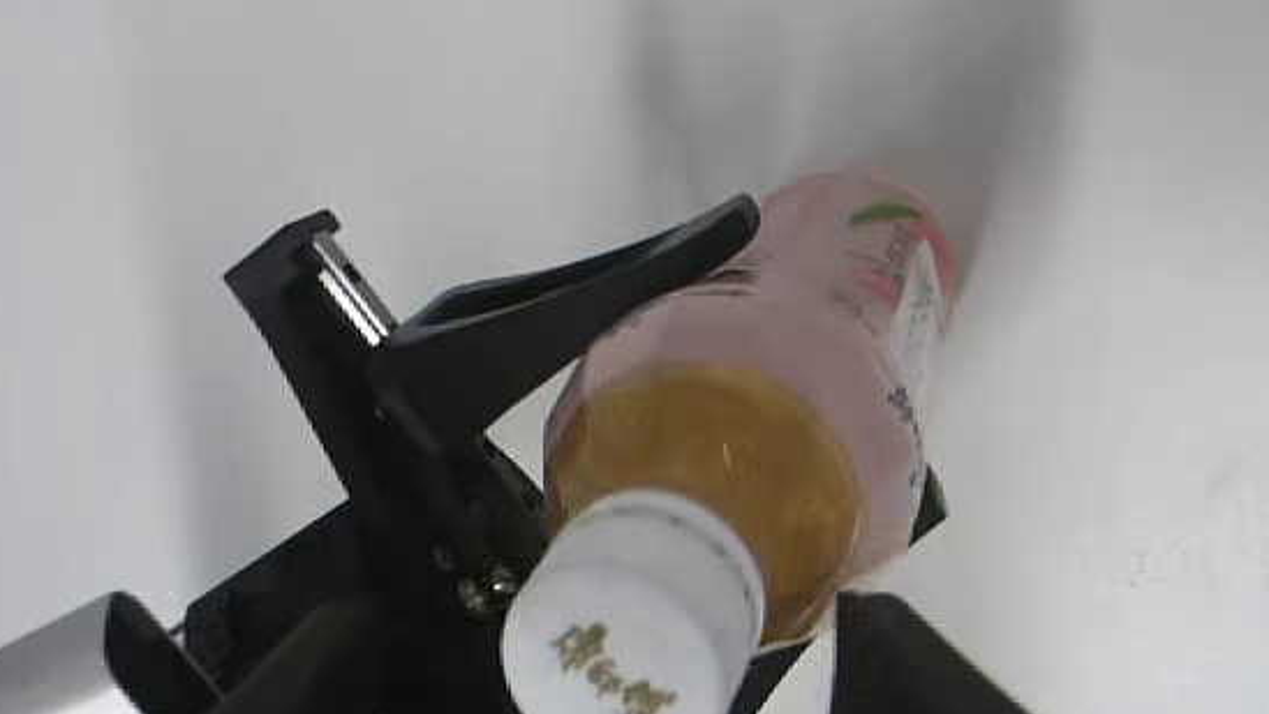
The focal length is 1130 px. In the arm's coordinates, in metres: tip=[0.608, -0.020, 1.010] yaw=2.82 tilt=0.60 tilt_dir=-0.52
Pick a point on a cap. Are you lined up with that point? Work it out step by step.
Cap: at (636, 629)
Going straight down, the gripper lands at: (606, 676)
Error right in the image ≈ 0.008 m
Error up in the image ≈ 0.011 m
Image right, in the arm's axes = (cos(yaw), sin(yaw)) = (cos(2.82), sin(2.82)) = (-0.949, 0.316)
Image up, in the arm's axes = (-sin(yaw), cos(yaw)) = (-0.316, -0.949)
Move = error right * image right + error up * image up = 0.008 * (-0.949, 0.316) + 0.011 * (-0.316, -0.949) = (-0.011, -0.008) m
New position = tip + move = (0.608, -0.020) + (-0.011, -0.008) = (0.597, -0.028) m
Length of the move = sqrt((-0.011)^2 + (-0.008)^2) = 0.014 m
Lined up (within 0.02 m)? 0.014 < 0.02, so yes
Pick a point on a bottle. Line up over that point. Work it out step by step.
Bottle: at (796, 421)
Going straight down, the gripper lands at: (606, 676)
Error right in the image ≈ 0.006 m
Error up in the image ≈ 0.021 m
Image right, in the arm's axes = (cos(yaw), sin(yaw)) = (cos(2.82), sin(2.82)) = (-0.949, 0.316)
Image up, in the arm's axes = (-sin(yaw), cos(yaw)) = (-0.316, -0.949)
Move = error right * image right + error up * image up = 0.006 * (-0.949, 0.316) + 0.021 * (-0.316, -0.949) = (-0.012, -0.018) m
New position = tip + move = (0.608, -0.020) + (-0.012, -0.018) = (0.596, -0.038) m
Length of the move = sqrt((-0.012)^2 + (-0.018)^2) = 0.022 m
Lined up to begin with (within 0.02 m)? 0.022 >= 0.02, so no
